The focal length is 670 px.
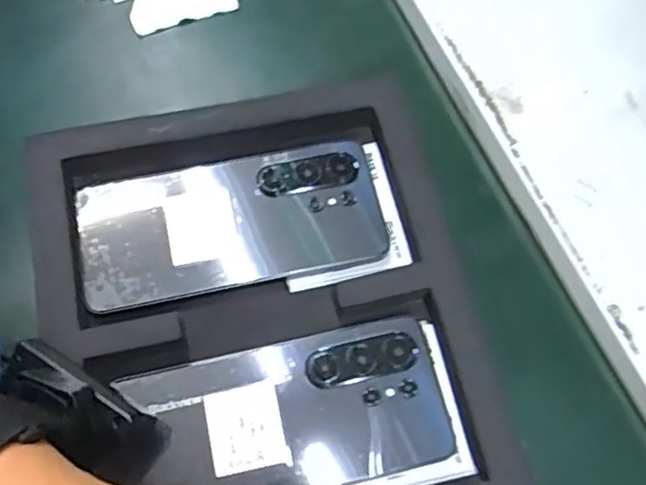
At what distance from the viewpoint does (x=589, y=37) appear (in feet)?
1.452

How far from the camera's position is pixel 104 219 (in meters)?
0.377

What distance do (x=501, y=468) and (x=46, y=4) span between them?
40.8 cm

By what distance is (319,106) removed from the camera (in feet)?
1.310

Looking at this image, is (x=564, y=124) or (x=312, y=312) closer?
(x=312, y=312)

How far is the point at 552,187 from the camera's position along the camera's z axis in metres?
0.397

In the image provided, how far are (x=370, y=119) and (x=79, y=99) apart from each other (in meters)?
0.189

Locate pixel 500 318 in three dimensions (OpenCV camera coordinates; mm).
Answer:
(100, 43, 376)

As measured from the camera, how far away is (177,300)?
362 millimetres

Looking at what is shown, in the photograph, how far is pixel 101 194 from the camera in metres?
0.381

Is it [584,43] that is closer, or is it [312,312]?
[312,312]

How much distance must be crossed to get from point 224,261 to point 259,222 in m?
0.031

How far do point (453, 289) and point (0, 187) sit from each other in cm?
27.8

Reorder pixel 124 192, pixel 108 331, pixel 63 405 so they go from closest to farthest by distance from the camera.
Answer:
1. pixel 63 405
2. pixel 108 331
3. pixel 124 192

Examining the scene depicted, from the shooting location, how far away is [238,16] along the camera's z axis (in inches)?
18.15

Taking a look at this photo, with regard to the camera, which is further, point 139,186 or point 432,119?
point 432,119

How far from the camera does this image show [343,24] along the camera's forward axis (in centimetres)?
45.3

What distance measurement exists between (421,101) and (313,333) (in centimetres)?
16.7

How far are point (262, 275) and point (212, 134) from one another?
89 millimetres

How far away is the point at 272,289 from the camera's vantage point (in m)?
0.375

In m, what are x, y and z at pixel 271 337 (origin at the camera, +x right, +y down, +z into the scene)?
(-0.028, 0.051, 0.359)

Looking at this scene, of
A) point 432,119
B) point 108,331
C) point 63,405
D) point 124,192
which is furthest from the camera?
point 432,119

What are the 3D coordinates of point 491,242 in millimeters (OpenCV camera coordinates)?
(100, 0, 397)
